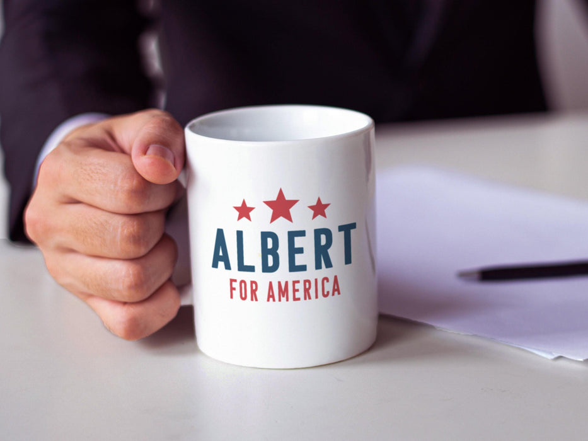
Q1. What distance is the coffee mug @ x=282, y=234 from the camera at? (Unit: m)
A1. 0.425 metres

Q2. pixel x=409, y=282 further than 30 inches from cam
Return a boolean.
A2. false

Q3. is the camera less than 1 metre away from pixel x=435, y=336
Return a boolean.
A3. true

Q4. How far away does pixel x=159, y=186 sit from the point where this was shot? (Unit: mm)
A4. 456 millimetres

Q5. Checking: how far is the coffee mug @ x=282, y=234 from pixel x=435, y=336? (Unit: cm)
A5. 9.8 centimetres

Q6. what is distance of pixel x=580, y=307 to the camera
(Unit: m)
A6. 0.489 metres

